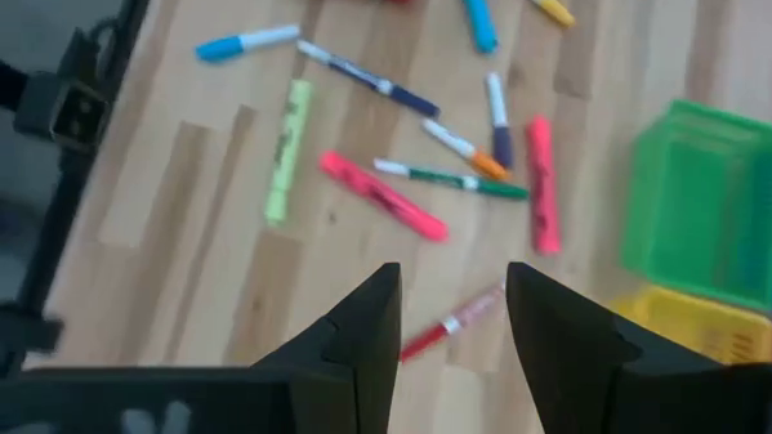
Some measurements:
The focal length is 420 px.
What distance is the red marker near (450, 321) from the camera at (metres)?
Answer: 0.348 m.
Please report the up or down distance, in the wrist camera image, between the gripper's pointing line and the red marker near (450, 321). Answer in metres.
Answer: Down by 0.158 m.
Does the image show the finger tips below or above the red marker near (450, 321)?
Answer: Above.
